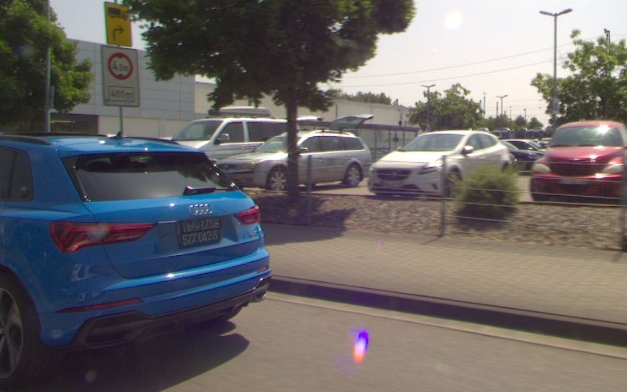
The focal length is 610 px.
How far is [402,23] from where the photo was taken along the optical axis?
435 inches

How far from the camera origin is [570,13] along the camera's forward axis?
75.1 ft

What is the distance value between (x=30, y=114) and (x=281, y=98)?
9.94m

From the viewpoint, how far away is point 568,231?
26.5ft

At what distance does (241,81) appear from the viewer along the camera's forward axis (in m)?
12.0

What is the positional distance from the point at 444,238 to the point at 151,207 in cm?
578

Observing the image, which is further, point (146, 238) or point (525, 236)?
point (525, 236)

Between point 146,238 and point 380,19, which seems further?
point 380,19

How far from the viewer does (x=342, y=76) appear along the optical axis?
11566 mm

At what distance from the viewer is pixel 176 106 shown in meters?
46.0

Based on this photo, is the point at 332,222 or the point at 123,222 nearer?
the point at 123,222

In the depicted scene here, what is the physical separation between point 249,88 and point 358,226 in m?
3.41

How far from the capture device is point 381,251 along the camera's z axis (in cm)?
799

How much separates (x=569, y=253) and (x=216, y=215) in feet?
16.8

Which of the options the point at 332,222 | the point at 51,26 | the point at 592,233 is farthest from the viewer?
the point at 51,26

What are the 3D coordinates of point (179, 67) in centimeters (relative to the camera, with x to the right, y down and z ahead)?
(-250, -236, 1187)

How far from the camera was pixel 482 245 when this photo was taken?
313 inches

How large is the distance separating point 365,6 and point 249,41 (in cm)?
220

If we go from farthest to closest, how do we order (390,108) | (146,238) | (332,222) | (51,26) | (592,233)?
(390,108) → (51,26) → (332,222) → (592,233) → (146,238)

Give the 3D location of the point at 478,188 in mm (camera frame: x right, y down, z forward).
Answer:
(2544, -102, 9105)

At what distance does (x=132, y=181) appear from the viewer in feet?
12.6

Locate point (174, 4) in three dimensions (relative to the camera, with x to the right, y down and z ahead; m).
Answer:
(-2.44, -3.28, 11.05)

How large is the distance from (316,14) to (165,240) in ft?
24.2
